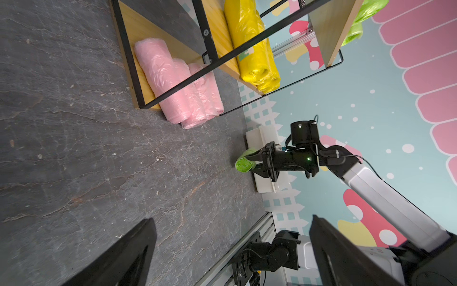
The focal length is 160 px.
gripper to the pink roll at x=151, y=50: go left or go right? left
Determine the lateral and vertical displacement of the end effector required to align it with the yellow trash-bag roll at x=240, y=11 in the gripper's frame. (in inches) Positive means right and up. [0.6, 5.6]
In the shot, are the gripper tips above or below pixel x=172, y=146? below
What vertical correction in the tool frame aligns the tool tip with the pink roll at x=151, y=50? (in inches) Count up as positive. 3.6
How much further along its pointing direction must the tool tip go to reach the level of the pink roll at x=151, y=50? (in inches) 10.1
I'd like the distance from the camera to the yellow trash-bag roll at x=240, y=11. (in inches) 10.0
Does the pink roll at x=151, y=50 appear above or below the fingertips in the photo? above
